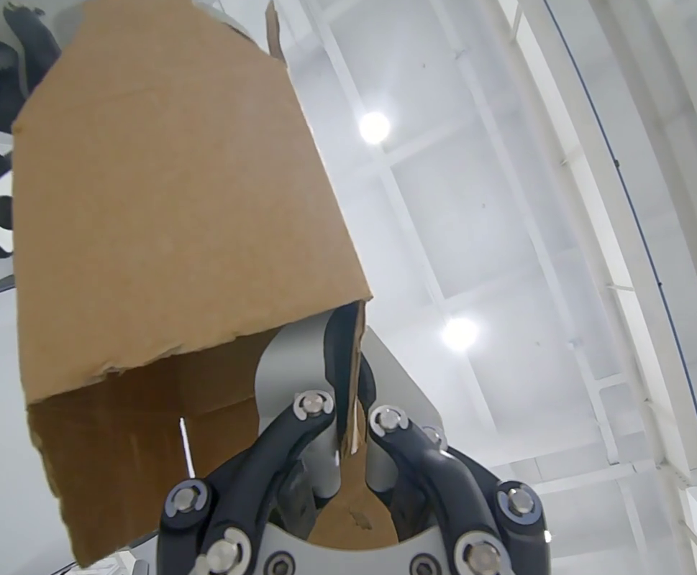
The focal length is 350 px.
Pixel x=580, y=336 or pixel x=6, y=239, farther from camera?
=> Pixel x=580, y=336.
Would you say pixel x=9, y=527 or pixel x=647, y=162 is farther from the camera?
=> Pixel x=647, y=162.
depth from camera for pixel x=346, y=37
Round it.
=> 5.0 m.
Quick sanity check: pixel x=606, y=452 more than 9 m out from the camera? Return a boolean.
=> False
